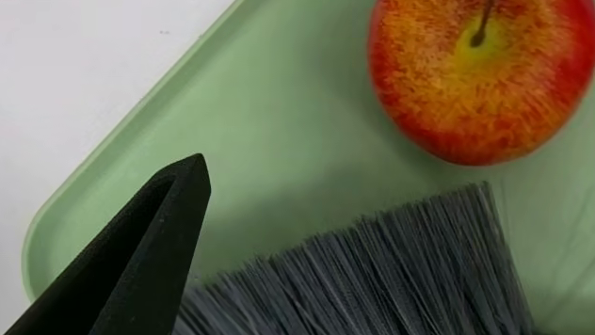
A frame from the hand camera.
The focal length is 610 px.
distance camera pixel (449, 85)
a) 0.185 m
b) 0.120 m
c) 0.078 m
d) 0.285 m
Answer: a)
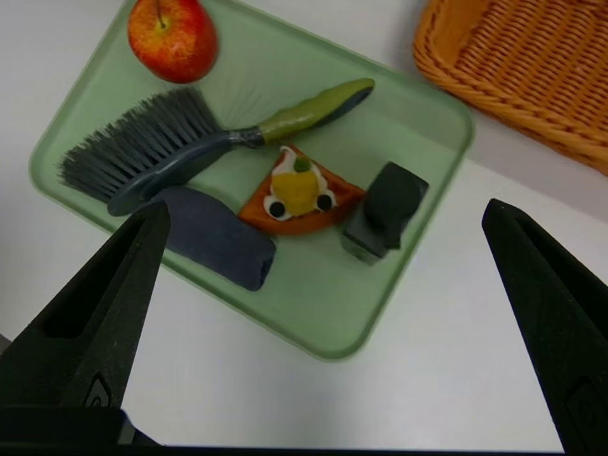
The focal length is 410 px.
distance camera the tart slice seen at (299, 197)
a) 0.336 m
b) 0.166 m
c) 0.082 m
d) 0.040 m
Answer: a)
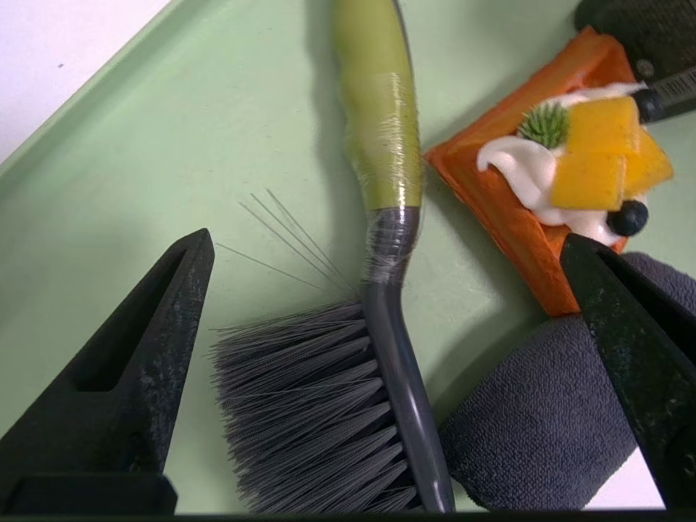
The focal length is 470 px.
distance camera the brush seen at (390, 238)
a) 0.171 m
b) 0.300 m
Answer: a)
